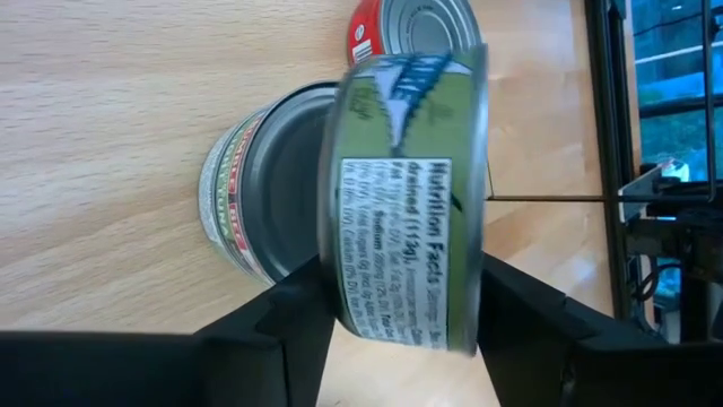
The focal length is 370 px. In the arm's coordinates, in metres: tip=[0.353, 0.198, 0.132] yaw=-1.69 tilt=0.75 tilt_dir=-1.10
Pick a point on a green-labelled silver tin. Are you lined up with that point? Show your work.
Green-labelled silver tin: pixel (409, 202)
Going straight down, the gripper lands at: (272, 251)
Gap right in the image ≈ -0.022 m (measured in the arm's xy plane; from this camera angle, the point appears right of the landing spot)
Gap up in the image ≈ 0.018 m
Image right, in the arm's axes = (cos(yaw), sin(yaw)) = (cos(-1.69), sin(-1.69)) = (-0.119, -0.993)
Image up, in the arm's axes = (-sin(yaw), cos(yaw)) = (0.993, -0.119)
Move = gap right × image right + gap up × image up = -0.022 × (-0.119, -0.993) + 0.018 × (0.993, -0.119) = (0.020, 0.020) m
Target = tip + move = (0.353, 0.198) + (0.020, 0.020) = (0.373, 0.218) m
Length of the move = √(0.020² + 0.020²) = 0.028 m
Lined up (within 0.02 m)? 0.028 ≥ 0.02, so no
